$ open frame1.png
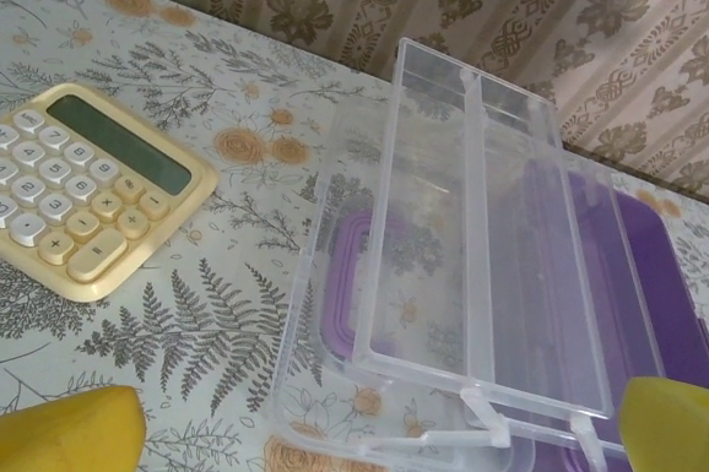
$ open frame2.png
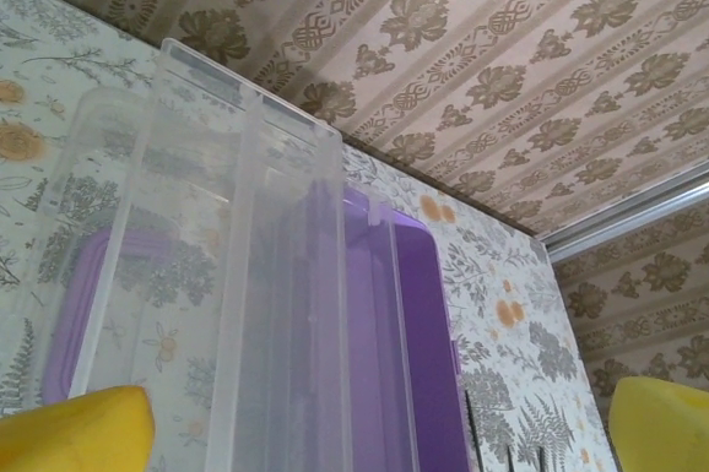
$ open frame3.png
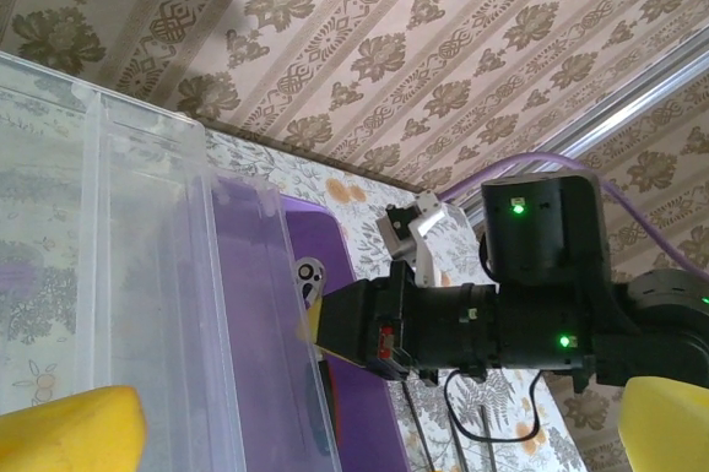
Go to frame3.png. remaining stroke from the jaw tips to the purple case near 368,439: 19 cm
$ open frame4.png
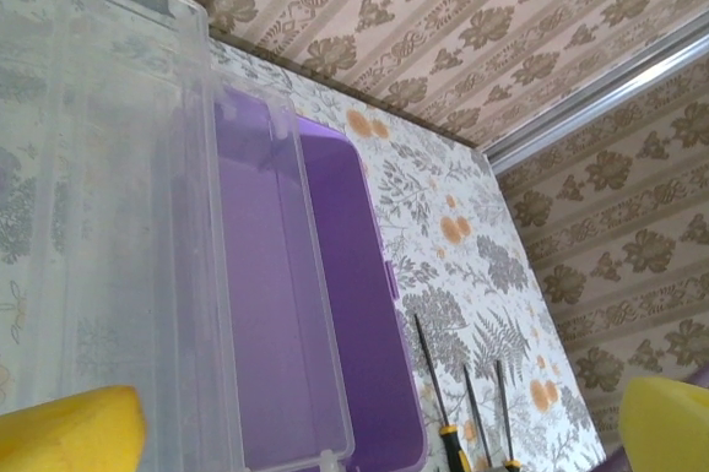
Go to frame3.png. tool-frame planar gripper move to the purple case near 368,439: left: 1 cm, down: 23 cm
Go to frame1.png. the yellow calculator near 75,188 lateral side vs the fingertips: left
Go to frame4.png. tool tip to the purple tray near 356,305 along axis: 24 cm
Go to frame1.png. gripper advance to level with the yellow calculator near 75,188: 20 cm
